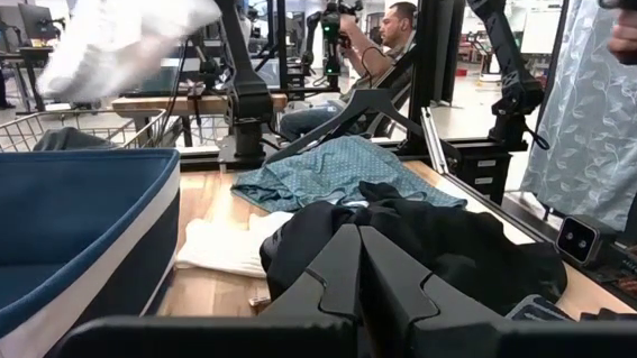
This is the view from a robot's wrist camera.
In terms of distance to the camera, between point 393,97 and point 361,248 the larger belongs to point 393,97.
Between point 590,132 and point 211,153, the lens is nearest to point 211,153.
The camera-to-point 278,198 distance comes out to 67.4 cm.
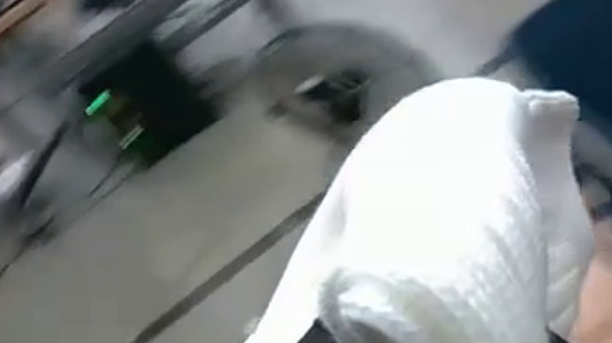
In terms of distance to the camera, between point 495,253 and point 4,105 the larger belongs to point 4,105.
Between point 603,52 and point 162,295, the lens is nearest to point 603,52.
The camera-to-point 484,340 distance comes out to 6.8 cm.
